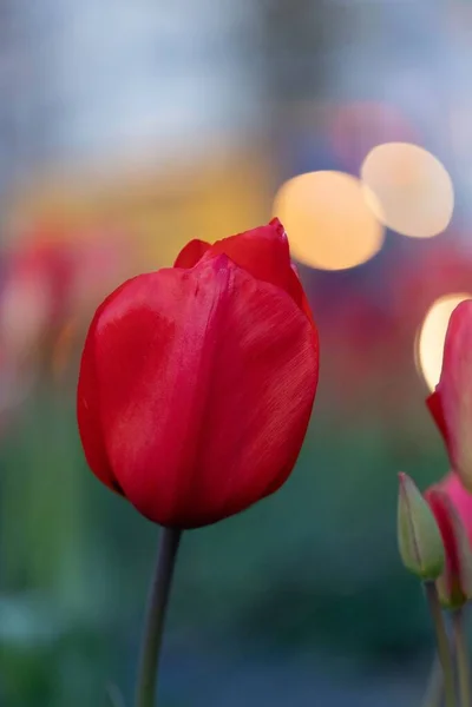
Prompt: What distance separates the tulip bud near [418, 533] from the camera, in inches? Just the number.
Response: 11.4

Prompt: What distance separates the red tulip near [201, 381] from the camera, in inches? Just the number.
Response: 11.2

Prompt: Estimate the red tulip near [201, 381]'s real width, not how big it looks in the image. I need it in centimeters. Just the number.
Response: 5.3

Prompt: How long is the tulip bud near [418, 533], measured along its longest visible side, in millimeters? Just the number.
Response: 25

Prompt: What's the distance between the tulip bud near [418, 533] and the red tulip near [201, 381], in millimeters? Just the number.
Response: 61

